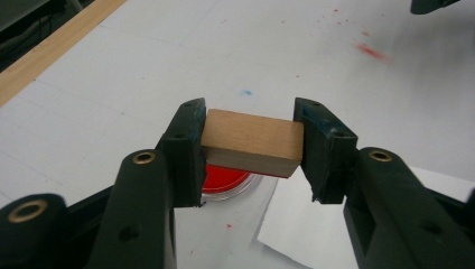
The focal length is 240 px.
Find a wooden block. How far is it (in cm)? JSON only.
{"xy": [251, 142], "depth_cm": 8.9}
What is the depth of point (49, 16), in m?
1.455
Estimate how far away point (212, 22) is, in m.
0.339
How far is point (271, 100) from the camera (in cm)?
25.3
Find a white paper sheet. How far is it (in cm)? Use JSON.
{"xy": [304, 231], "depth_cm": 18.1}
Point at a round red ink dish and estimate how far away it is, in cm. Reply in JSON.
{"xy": [227, 182], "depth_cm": 19.5}
